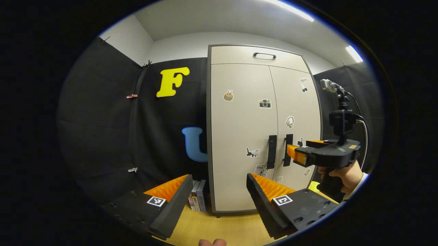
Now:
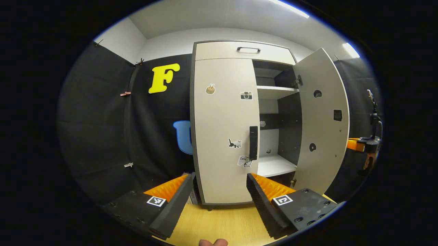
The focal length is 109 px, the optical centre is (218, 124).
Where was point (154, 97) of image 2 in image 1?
[162, 101]
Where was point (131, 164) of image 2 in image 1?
[135, 169]
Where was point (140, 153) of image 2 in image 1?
[145, 159]
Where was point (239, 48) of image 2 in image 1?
[255, 54]
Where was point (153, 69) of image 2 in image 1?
[161, 72]
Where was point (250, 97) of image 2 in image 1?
[269, 105]
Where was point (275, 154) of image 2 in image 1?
hidden
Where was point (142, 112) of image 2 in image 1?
[149, 116]
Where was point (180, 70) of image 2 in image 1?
[189, 74]
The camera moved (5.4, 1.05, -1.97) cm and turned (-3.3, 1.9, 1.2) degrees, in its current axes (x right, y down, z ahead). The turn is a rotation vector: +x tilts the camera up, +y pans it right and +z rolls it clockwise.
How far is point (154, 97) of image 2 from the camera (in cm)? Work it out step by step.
Match in image 1: (162, 101)
Lens distortion: too large to triangulate
Depth ≈ 79.6 cm
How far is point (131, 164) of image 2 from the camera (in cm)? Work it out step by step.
Match in image 1: (135, 169)
Lens distortion: too large to triangulate
Depth ≈ 70.6 cm
